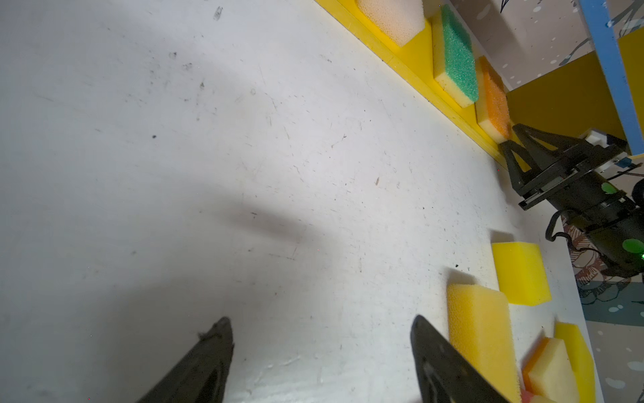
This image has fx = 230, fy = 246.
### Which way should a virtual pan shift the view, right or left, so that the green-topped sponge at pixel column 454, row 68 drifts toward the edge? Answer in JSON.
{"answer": "left"}

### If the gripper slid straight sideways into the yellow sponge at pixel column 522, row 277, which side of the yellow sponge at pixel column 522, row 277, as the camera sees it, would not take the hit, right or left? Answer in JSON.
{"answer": "right"}

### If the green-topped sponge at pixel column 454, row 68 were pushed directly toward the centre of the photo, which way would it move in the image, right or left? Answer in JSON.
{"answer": "left"}

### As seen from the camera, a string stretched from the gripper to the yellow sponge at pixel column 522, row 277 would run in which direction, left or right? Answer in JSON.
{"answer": "right"}

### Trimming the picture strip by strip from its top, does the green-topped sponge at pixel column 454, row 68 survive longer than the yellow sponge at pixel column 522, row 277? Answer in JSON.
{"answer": "no"}

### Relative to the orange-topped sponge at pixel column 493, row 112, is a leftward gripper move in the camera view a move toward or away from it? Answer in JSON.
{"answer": "away from"}

